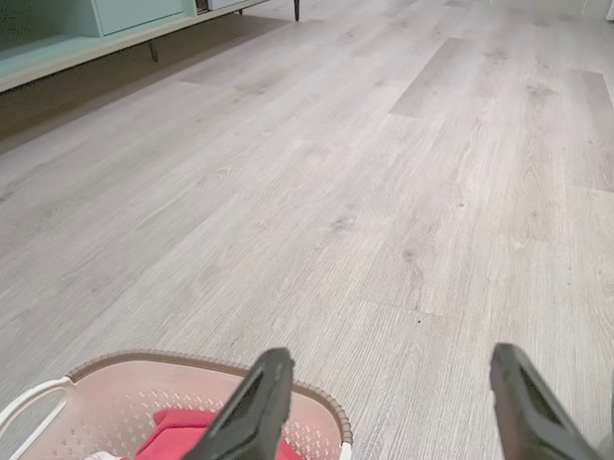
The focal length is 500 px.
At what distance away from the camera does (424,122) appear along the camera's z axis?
1613mm

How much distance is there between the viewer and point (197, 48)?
2.32 metres

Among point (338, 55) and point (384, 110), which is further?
point (338, 55)

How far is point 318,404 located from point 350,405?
0.630ft

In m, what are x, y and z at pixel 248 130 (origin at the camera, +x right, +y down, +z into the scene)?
(-0.163, -0.285, 1.546)

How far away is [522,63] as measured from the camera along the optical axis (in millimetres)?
2284

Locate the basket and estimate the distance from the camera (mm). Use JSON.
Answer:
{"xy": [76, 423], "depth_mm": 540}

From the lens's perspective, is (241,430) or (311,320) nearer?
(241,430)

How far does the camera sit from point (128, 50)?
229.4 cm

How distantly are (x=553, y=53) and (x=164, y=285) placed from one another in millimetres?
2364

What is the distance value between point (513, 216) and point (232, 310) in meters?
0.66

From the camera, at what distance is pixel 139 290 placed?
90.9 centimetres

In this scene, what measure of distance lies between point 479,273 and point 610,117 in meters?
1.18

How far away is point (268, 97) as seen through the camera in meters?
1.80

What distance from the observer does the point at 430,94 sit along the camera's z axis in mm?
1878

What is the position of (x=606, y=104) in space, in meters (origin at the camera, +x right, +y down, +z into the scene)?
(1.131, -0.483, 1.808)

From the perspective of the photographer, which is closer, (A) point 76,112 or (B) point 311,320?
(B) point 311,320

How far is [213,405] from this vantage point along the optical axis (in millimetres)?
561
